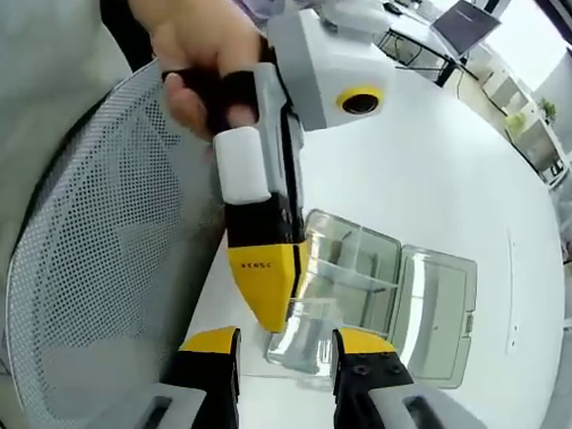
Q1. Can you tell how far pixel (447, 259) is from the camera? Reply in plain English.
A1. The distance between the lens and pixel (447, 259) is 24.7 centimetres.

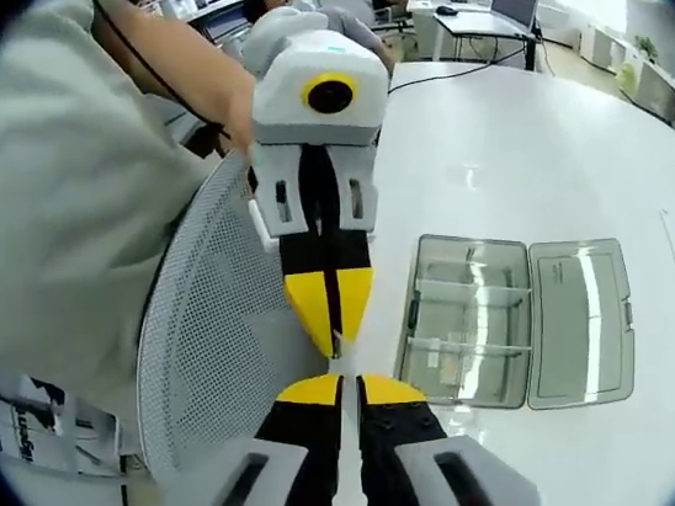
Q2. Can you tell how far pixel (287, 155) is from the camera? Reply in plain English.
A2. The distance between the lens and pixel (287, 155) is 14.6 centimetres.

